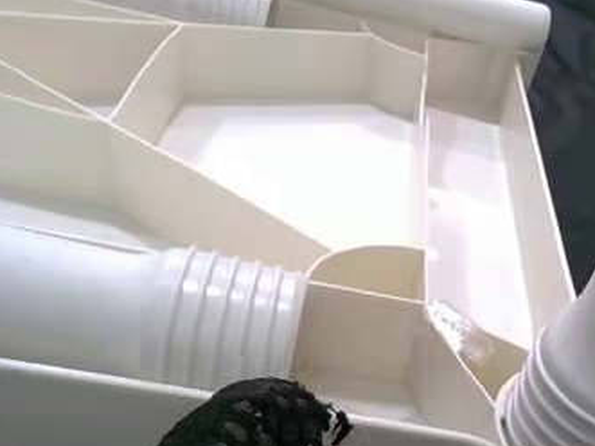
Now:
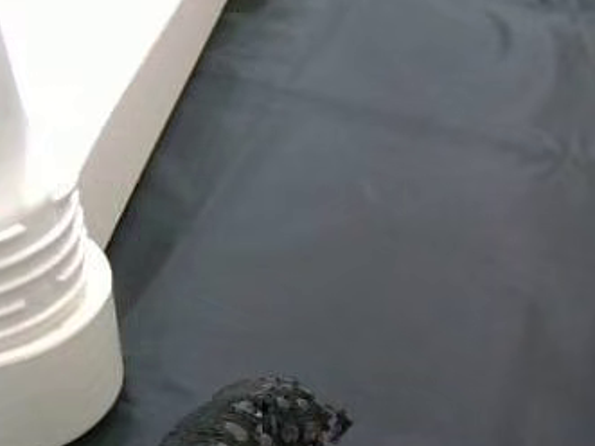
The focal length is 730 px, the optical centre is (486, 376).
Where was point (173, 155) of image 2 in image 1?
hidden
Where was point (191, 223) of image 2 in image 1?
hidden
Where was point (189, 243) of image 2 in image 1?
hidden
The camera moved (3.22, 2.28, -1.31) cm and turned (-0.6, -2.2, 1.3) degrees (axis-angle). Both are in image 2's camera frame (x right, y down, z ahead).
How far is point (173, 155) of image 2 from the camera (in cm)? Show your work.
Match in image 1: hidden, so can't triangulate
Depth by eye ≈ 29.1 cm
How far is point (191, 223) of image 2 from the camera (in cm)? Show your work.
Match in image 1: hidden, so can't triangulate
Depth by eye ≈ 26.7 cm
